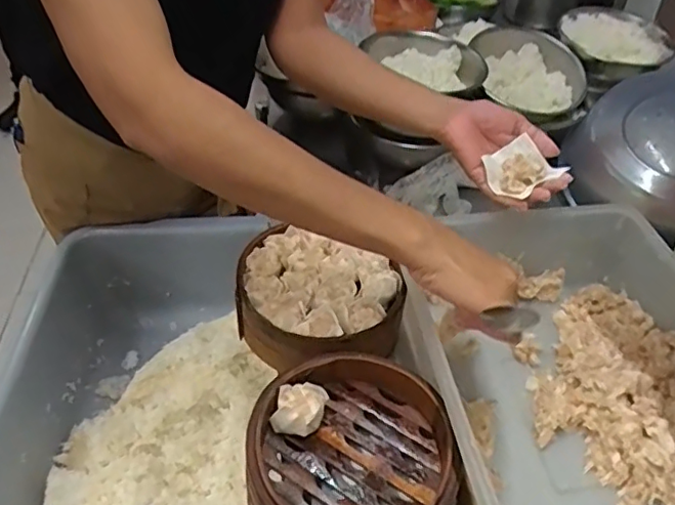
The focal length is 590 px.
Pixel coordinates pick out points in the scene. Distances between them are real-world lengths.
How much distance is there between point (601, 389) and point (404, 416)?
18.1cm

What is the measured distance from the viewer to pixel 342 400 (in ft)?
1.679

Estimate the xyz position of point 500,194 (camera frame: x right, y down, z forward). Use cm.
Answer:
(16.2, -5.8, 58.7)

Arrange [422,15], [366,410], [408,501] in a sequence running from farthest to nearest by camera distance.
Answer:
[422,15]
[366,410]
[408,501]

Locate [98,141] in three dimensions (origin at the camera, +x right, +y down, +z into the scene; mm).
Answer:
(-295, -137, 733)

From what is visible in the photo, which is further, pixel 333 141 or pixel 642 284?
pixel 333 141

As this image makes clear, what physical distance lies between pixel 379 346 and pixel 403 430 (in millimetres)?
82

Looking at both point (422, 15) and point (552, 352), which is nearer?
point (552, 352)

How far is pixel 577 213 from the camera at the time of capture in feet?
1.998

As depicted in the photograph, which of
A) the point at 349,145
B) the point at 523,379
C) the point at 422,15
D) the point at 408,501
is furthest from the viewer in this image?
the point at 422,15

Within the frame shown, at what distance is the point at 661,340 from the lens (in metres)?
0.545

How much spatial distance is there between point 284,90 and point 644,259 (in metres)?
0.504

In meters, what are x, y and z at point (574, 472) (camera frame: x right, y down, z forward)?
(0.204, 0.190, 0.509)

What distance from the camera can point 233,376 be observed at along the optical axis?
788 millimetres

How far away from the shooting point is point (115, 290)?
916mm

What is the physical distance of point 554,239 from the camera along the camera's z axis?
0.634m

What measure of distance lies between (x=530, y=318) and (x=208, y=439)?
488mm

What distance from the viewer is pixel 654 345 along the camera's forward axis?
547 mm

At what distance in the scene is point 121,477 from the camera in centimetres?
68.0

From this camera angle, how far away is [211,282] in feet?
3.053

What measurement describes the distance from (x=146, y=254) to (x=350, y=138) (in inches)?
13.80

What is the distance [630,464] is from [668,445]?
34 millimetres

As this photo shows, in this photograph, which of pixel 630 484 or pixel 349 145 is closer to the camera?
pixel 630 484
